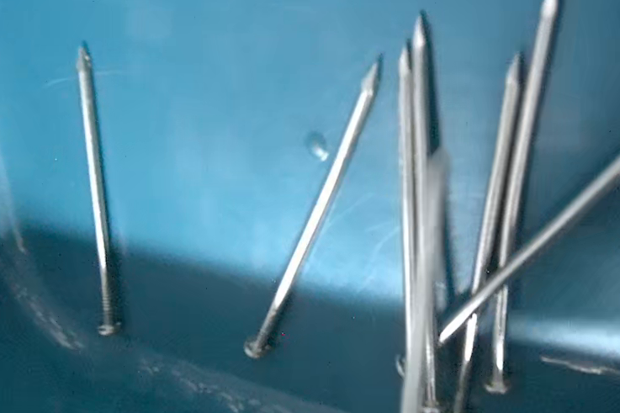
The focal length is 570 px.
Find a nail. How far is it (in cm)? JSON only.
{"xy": [259, 343], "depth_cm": 14.3}
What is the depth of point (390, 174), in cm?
11.6
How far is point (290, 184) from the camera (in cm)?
12.8
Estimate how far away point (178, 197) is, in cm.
14.2
